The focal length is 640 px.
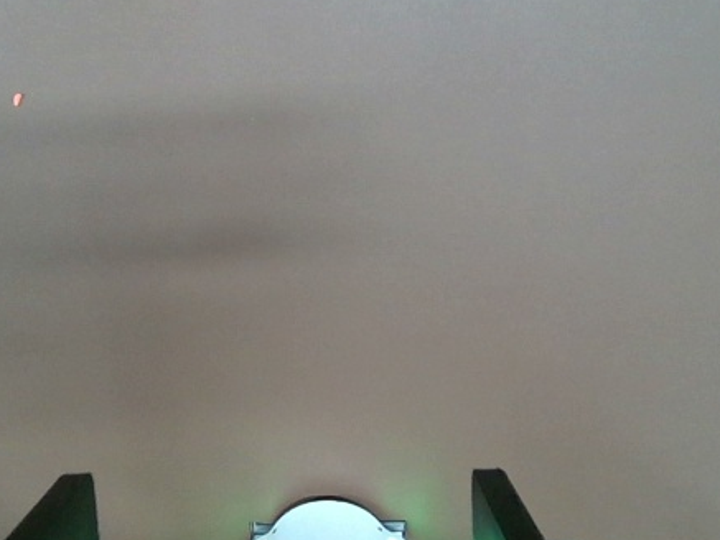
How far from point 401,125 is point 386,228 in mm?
100

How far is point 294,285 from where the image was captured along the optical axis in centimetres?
64.8

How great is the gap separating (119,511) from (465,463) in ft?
1.355

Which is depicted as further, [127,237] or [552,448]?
[552,448]

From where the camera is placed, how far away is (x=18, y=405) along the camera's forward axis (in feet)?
2.286

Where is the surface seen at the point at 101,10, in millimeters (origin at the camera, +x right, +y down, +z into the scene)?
(-229, -230, 544)

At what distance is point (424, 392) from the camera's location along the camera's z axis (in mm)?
700

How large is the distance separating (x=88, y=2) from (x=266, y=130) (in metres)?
0.192

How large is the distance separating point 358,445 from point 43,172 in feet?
1.444

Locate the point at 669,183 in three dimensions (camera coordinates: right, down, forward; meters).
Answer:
(0.294, -0.083, 0.617)

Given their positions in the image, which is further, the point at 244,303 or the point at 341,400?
the point at 341,400

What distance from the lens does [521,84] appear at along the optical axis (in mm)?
578

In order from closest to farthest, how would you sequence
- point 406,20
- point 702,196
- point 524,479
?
point 406,20
point 702,196
point 524,479

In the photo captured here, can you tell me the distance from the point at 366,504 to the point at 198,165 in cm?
43.8

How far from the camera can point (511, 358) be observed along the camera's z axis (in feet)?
2.250

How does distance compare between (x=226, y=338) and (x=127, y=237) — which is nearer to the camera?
(x=127, y=237)

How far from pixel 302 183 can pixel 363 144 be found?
0.069 meters

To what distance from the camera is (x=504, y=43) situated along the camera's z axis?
0.564 meters

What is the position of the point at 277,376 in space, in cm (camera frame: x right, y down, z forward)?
(-8.9, 11.4, 68.9)

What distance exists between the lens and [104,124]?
58.2 cm

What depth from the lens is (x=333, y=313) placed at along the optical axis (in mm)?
661

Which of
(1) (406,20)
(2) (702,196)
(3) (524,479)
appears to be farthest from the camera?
(3) (524,479)

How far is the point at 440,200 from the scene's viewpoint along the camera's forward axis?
0.617 metres
